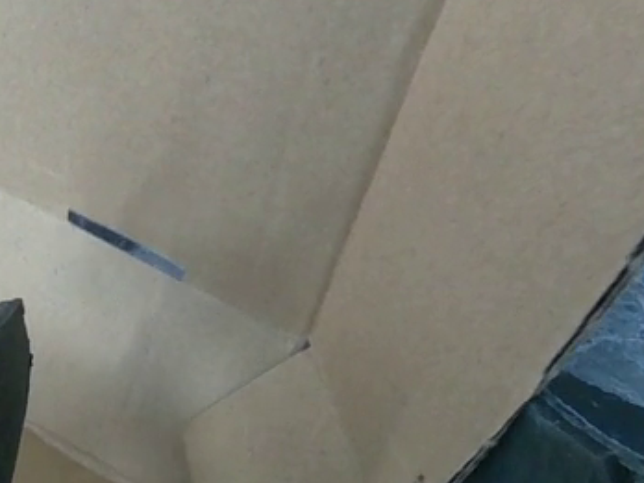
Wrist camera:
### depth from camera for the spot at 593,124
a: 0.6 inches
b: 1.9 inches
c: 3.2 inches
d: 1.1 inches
c: 3.2 inches

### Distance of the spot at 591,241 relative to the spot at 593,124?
0.5 inches

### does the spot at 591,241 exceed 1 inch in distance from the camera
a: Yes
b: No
a: Yes

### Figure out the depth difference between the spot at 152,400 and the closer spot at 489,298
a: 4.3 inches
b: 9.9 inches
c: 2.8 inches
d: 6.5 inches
c: 2.8 inches

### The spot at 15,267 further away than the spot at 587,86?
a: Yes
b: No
a: Yes

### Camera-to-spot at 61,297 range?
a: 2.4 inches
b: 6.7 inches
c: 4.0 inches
b: 6.7 inches

